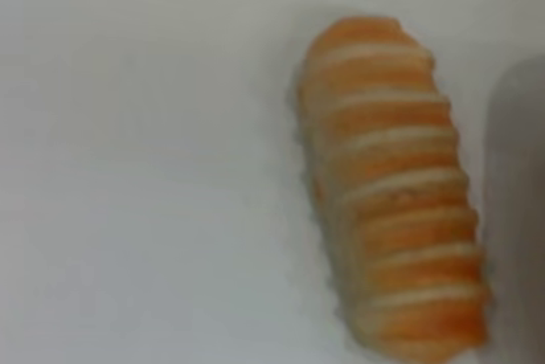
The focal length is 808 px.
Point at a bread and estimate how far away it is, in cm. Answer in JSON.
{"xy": [396, 188], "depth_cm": 31.5}
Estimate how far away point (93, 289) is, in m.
0.314
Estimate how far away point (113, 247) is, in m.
0.320
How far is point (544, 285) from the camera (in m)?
0.371
